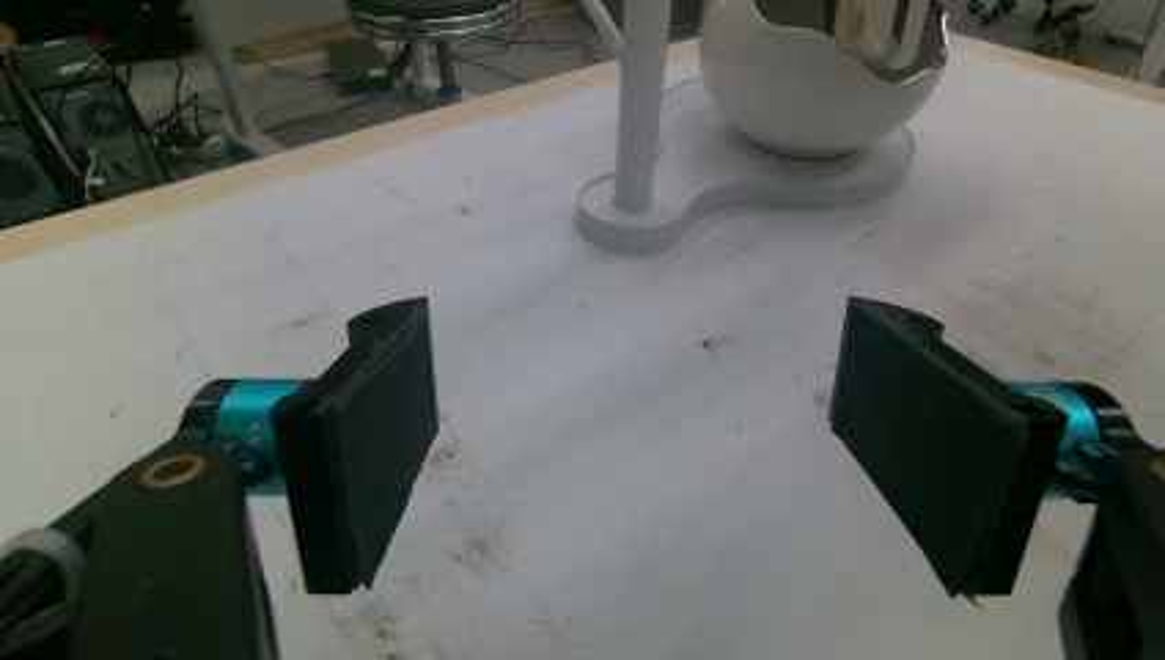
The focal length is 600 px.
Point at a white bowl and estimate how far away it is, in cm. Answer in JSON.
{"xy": [811, 103], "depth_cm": 30.5}
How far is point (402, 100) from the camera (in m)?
1.911
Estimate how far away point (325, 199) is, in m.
0.332
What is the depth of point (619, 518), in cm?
19.5
